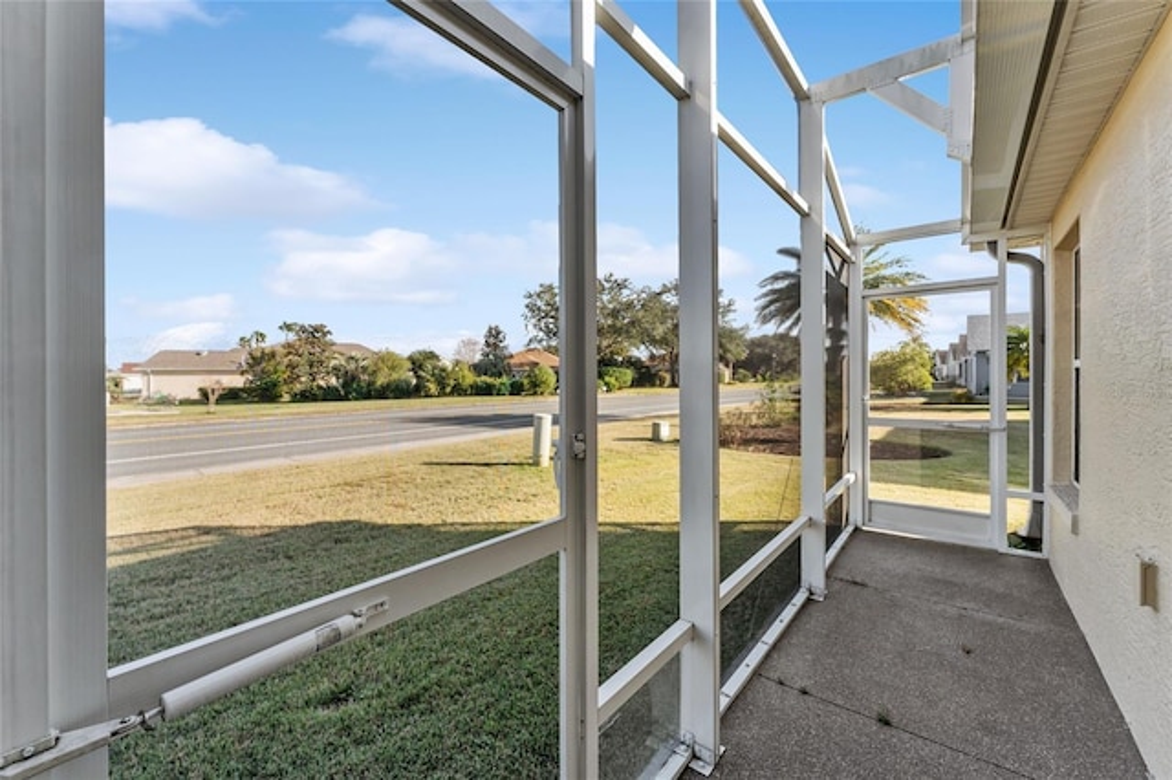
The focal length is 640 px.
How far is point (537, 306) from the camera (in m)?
1.295
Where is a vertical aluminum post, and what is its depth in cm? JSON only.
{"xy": [813, 343], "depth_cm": 303.0}
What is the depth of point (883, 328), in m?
4.348
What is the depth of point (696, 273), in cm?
187.1
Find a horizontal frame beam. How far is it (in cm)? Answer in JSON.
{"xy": [325, 610], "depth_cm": 91.0}
